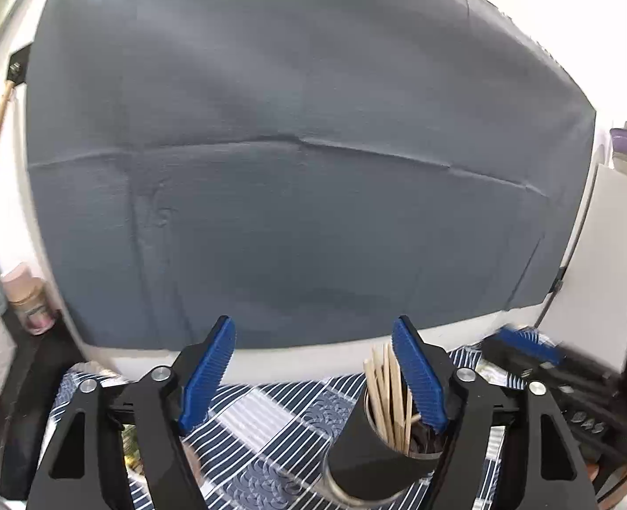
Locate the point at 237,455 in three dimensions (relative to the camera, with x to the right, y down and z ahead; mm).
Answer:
(-90, 241, 251)

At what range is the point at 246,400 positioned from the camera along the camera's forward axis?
12.71 inches

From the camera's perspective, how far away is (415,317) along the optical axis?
1.500 feet

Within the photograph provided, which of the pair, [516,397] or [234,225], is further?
[234,225]

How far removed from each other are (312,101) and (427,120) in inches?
5.80

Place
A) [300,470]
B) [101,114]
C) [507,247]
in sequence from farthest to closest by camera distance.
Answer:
1. [507,247]
2. [300,470]
3. [101,114]

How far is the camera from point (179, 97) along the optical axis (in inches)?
8.62

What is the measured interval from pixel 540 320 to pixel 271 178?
952 mm

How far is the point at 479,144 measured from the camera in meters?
0.32

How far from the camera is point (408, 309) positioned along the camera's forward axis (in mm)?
440

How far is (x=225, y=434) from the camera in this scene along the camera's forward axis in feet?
0.89

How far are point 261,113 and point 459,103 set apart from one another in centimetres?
25.9

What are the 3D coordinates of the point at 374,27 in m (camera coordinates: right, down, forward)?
(0.069, -0.255, 0.221)

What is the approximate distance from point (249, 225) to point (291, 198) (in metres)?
0.06

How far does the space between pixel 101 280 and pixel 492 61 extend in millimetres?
645

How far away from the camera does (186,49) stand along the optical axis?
195mm

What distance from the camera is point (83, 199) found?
23.7 centimetres

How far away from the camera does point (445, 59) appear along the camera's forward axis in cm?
25.0

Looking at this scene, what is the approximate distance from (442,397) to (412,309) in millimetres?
400

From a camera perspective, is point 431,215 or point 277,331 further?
point 277,331

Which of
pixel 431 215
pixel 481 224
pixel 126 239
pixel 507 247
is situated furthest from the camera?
pixel 507 247

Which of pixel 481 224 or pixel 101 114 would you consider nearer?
pixel 101 114

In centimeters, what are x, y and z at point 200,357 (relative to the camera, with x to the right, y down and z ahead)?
(-4.2, 3.8, 8.8)
